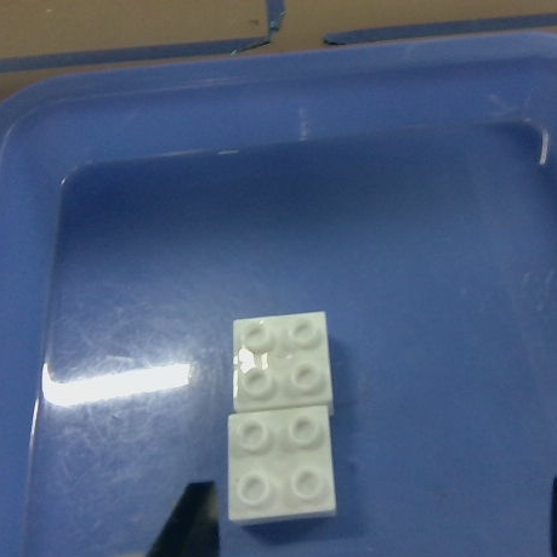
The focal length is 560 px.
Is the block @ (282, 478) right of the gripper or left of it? left
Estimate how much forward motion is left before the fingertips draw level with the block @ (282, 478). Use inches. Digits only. 0.4
